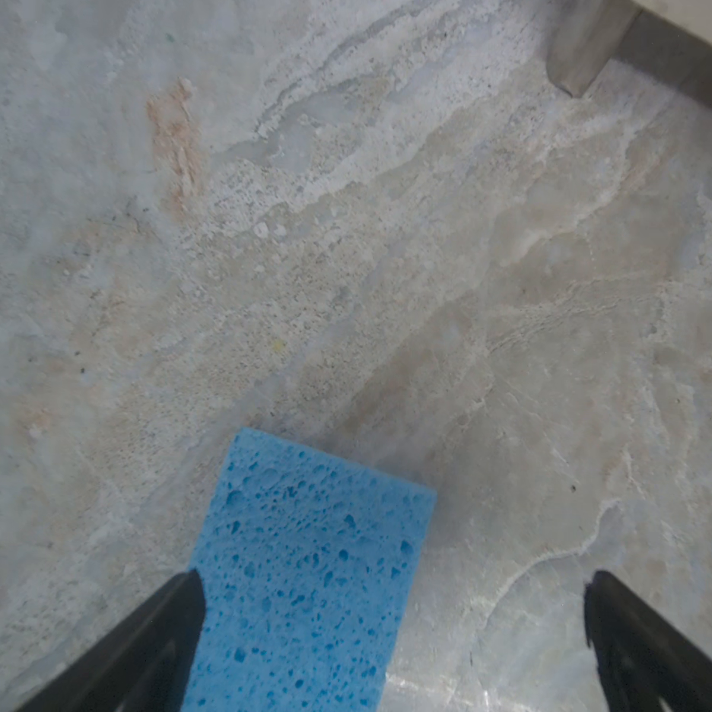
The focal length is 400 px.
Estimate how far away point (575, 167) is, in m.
0.18
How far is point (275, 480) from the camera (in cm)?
13.9
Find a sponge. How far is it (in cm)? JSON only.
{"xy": [305, 555], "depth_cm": 13.7}
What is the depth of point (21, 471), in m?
0.14
